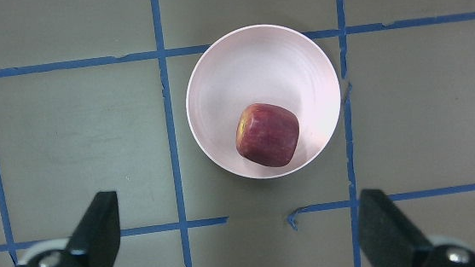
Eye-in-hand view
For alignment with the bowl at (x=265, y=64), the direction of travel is right.
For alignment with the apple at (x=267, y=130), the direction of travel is right.
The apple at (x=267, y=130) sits 45.6 centimeters from the camera.
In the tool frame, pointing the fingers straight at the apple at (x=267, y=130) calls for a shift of 4.8 centimeters to the right and 5.4 centimeters down.
